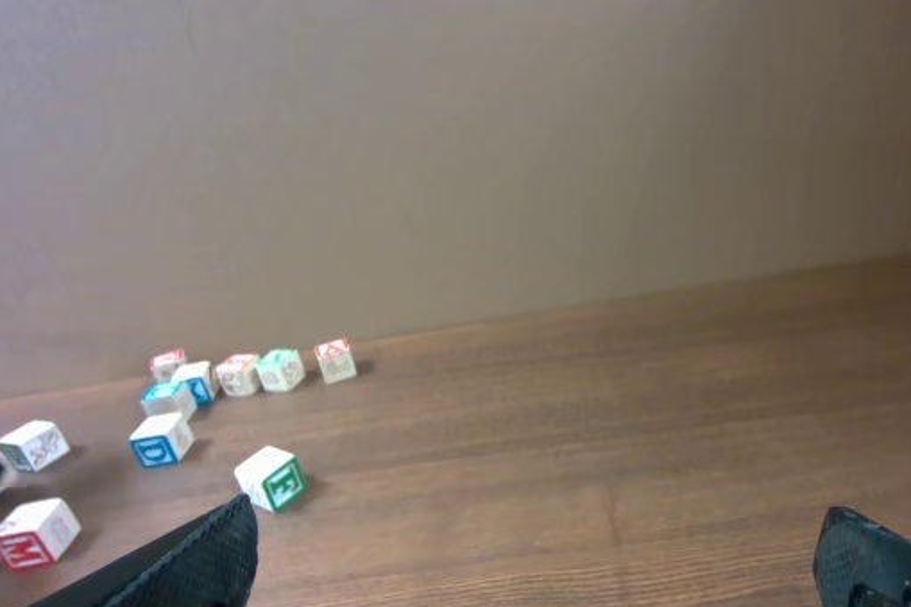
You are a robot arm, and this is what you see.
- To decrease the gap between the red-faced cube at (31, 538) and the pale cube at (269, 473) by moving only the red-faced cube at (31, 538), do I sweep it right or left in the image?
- Right
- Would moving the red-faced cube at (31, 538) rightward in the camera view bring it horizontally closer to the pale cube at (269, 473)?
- Yes
